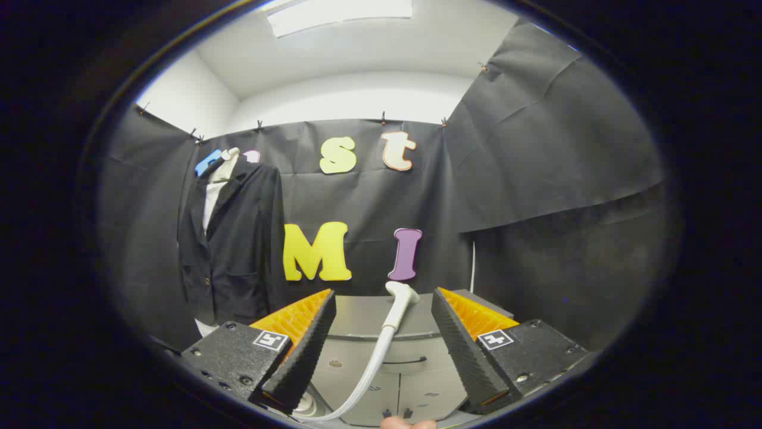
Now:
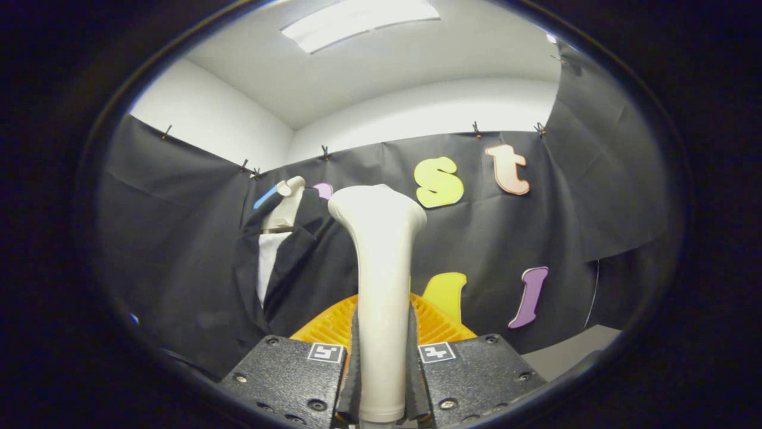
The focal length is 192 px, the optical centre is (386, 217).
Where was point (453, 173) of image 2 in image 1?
[351, 149]
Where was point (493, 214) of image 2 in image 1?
[376, 182]
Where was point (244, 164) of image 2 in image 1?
[192, 132]
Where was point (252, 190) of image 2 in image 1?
[195, 154]
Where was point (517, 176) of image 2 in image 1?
[403, 157]
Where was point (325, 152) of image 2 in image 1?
[259, 126]
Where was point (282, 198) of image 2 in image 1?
[223, 162]
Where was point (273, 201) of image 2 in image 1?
[215, 165]
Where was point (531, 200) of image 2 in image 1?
[410, 176]
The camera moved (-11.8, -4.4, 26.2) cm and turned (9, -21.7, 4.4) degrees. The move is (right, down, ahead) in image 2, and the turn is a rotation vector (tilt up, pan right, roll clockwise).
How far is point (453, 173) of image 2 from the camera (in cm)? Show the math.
Same point in image 1: (351, 149)
Lens distortion: too large to triangulate
Estimated depth ≈ 74.1 cm
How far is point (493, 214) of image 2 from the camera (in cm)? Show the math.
Same point in image 1: (376, 182)
Lens distortion: too large to triangulate
Estimated depth ≈ 63.9 cm
